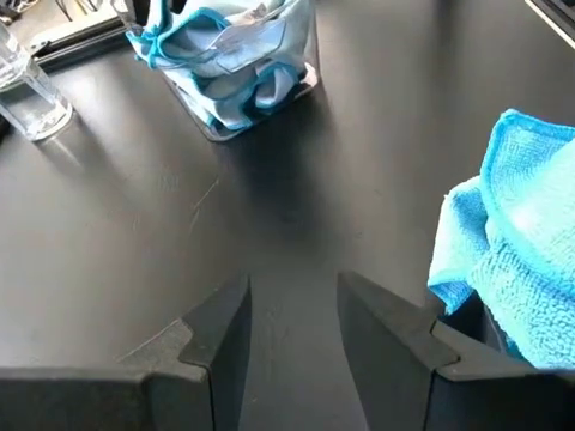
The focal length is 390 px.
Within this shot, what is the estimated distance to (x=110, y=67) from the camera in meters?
0.591

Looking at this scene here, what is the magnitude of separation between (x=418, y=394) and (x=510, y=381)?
0.073 feet

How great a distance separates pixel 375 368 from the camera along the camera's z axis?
8.0 centimetres

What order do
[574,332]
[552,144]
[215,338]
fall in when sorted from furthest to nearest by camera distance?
[552,144], [574,332], [215,338]

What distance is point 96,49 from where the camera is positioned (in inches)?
25.07

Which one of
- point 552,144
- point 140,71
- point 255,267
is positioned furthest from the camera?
point 140,71

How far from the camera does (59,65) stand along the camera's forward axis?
2.102ft

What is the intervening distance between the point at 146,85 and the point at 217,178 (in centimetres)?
23.9

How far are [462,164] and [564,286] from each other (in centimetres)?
22.3

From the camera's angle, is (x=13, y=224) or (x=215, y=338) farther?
(x=13, y=224)

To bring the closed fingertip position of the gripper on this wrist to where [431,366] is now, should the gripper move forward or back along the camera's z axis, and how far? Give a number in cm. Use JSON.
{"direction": "back", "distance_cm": 4.9}

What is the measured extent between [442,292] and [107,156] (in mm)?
402

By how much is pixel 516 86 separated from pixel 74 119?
1.763ft

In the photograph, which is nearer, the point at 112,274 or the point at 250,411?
the point at 250,411

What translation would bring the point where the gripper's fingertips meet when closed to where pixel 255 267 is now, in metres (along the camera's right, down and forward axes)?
(-0.029, 0.023, 0.211)

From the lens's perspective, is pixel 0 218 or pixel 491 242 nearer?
pixel 491 242

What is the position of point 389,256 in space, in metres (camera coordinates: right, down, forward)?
(0.077, 0.031, 0.300)

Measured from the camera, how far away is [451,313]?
0.256 m

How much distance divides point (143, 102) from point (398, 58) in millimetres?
324

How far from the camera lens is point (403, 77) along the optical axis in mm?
410

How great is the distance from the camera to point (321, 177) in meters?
0.359

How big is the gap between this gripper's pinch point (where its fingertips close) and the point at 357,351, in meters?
0.027

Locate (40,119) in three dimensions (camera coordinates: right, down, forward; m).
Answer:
(-0.340, -0.133, 0.508)

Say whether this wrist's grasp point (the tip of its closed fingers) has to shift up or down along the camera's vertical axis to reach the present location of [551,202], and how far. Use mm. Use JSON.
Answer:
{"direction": "up", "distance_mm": 25}

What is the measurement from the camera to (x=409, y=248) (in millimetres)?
300

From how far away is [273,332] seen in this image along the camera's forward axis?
11.24 inches

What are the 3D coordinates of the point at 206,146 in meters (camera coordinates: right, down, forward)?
(-0.090, -0.076, 0.425)
